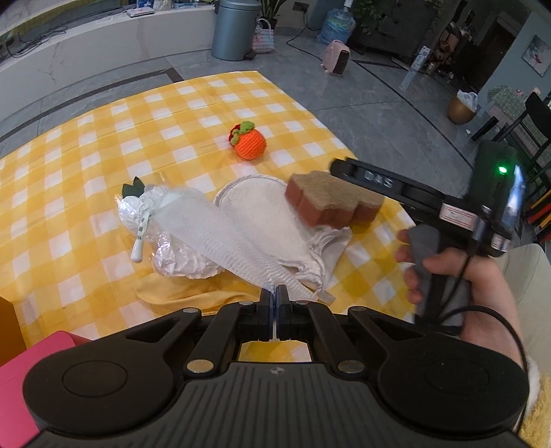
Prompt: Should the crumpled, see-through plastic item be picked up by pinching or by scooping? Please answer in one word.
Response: Pinching

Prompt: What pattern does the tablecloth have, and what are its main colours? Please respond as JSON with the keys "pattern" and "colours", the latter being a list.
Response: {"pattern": "checked", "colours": ["yellow", "white"]}

Prompt: Not the length, the width: how wide is the crocheted orange fruit at (250, 145), in centimetres? Digits only.
Response: 4.0

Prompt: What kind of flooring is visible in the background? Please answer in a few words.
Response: Grey floor tiles

